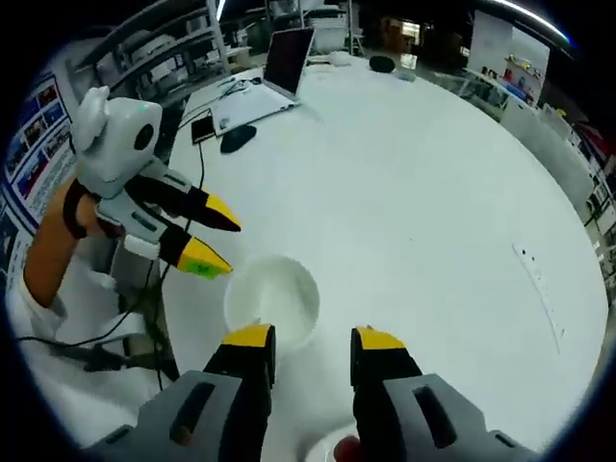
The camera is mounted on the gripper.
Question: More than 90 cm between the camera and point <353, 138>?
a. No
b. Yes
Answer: a.

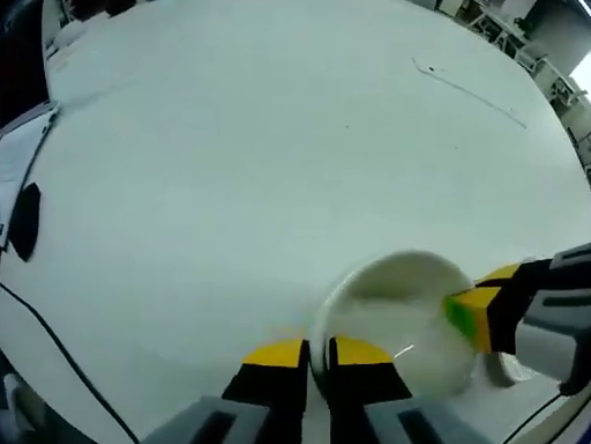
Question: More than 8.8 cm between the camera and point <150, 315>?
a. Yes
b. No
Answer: a.

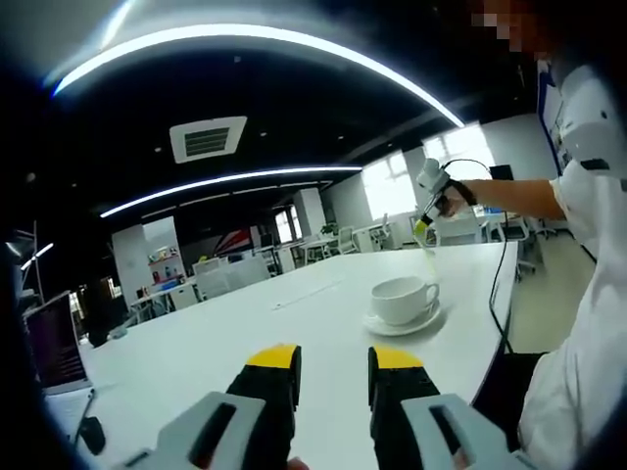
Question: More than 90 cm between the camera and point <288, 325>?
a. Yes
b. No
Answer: b.

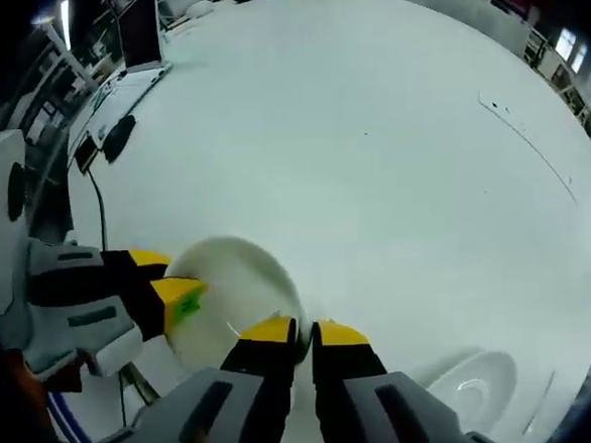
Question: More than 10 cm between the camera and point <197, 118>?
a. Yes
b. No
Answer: a.

